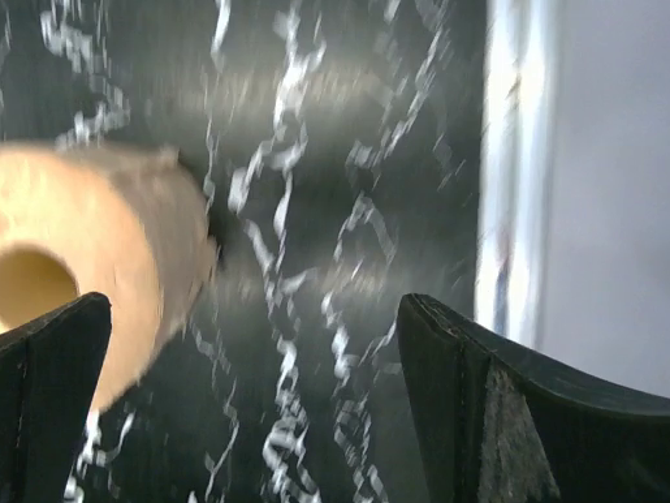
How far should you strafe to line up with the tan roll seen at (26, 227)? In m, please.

0.092 meters left, more or less.

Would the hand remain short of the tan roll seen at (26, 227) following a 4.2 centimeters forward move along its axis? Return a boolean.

true

